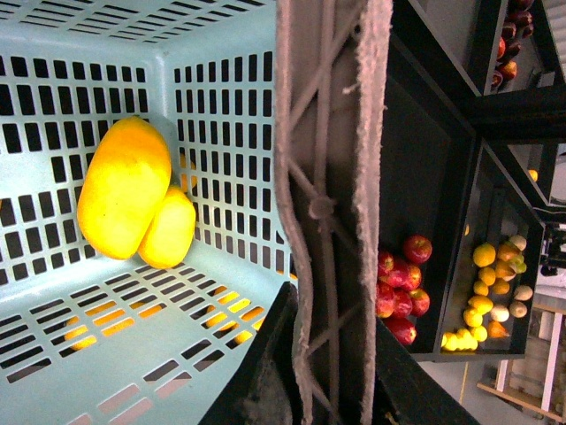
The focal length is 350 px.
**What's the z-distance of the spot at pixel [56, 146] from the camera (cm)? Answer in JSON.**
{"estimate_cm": 26.6}

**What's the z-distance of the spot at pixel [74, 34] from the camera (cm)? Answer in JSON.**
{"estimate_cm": 25.0}

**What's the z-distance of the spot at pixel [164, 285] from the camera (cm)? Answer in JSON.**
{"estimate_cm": 30.6}

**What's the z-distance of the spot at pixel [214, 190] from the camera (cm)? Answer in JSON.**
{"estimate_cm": 31.0}

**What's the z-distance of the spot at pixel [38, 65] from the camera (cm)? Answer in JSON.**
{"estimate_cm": 24.5}

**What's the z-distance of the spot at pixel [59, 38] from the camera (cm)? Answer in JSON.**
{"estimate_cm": 24.8}

